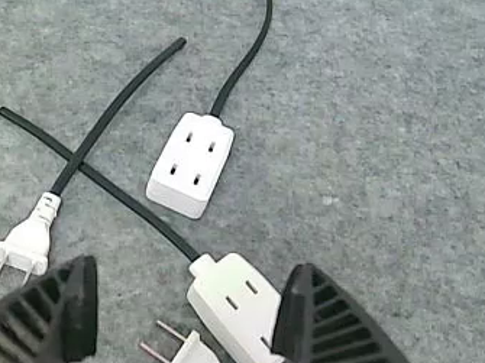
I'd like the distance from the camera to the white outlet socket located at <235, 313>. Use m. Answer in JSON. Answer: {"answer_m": 0.274}
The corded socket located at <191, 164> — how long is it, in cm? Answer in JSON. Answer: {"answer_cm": 5.2}
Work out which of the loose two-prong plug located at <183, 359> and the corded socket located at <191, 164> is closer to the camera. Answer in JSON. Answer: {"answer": "loose two-prong plug"}
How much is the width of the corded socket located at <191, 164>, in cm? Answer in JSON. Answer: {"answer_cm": 3.0}
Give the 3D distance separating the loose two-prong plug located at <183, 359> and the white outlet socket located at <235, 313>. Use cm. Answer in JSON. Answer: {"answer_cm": 2.9}
